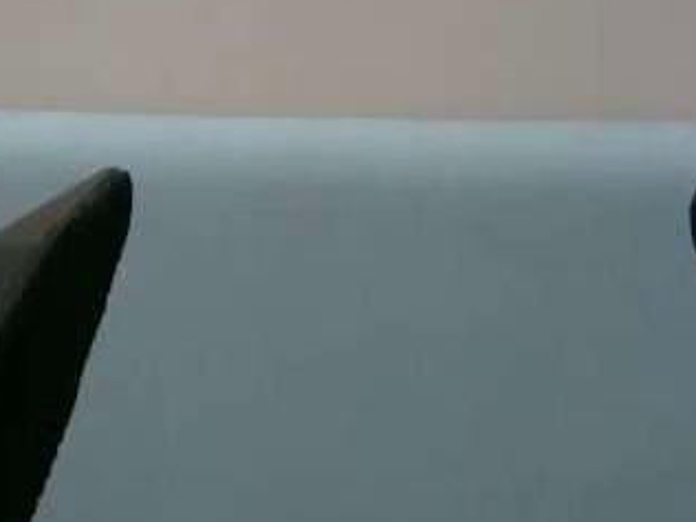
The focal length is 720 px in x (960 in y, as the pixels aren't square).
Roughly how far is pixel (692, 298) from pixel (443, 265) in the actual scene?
~0.125 m
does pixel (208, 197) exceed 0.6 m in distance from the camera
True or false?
False
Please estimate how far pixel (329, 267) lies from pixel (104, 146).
The distance is about 0.132 m.
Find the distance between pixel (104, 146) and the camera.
It's roughly 0.385 m from the lens.
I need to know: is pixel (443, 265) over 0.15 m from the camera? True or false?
True
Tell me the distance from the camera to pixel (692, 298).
I'd estimate 0.357 m.
